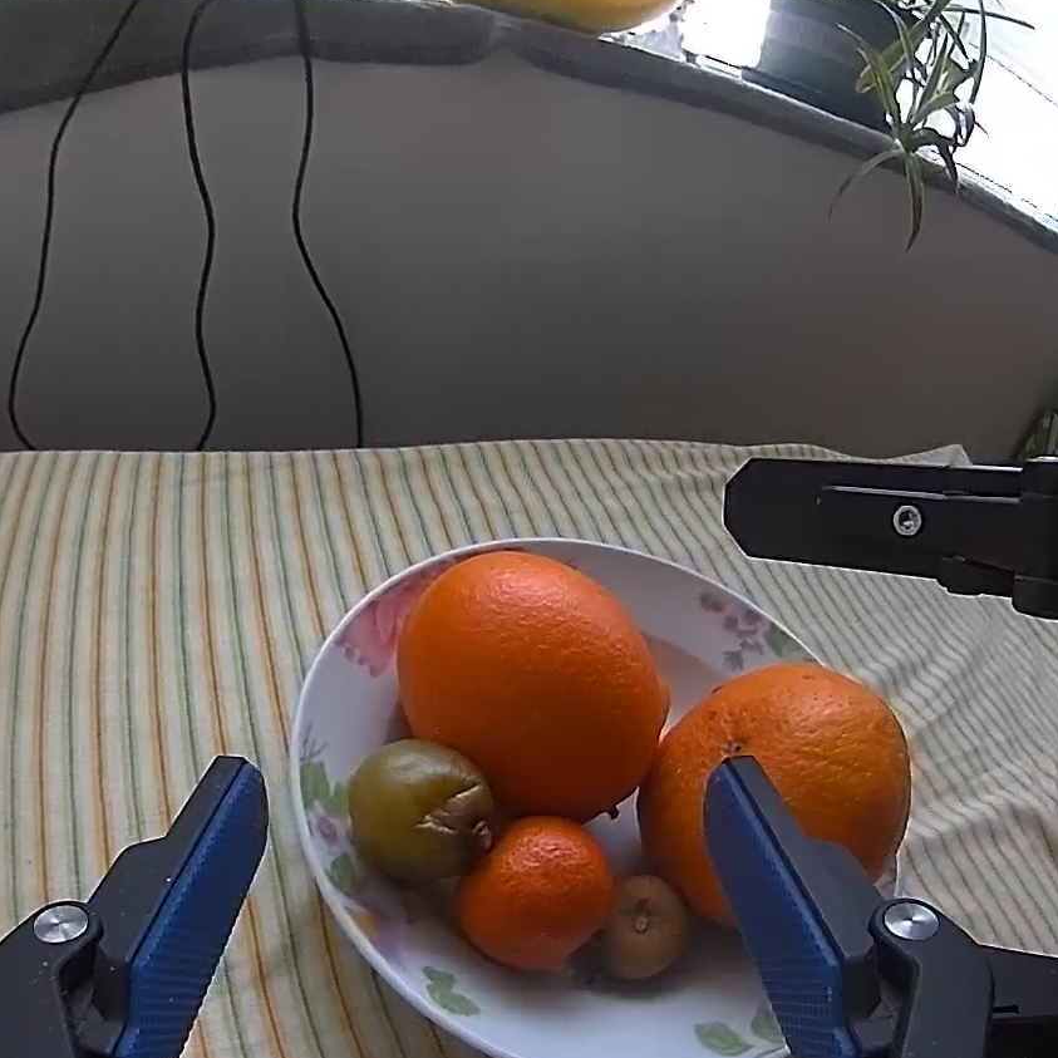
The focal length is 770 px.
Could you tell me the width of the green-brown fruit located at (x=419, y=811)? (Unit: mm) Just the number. 33
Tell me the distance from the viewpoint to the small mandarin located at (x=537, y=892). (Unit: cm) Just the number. 15.7
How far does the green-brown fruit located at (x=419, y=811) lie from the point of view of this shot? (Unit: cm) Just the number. 16.2
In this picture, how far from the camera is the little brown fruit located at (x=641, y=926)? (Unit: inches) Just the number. 6.7
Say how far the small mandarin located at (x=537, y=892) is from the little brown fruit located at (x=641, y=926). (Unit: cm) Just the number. 3.4
